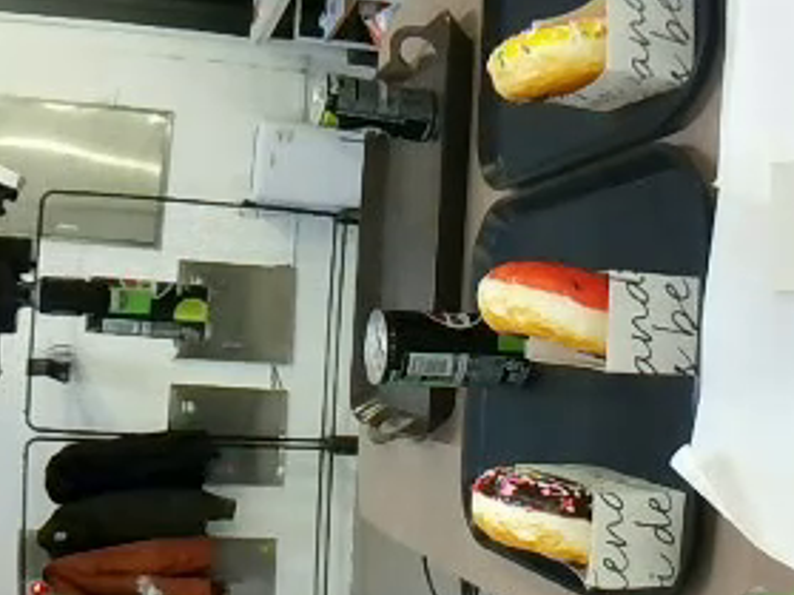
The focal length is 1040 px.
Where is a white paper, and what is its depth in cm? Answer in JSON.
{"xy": [650, 340], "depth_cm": 49.1}
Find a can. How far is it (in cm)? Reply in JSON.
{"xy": [416, 354], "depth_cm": 64.6}
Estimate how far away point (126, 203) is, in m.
3.12
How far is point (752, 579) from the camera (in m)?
0.45
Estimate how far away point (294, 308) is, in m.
3.23
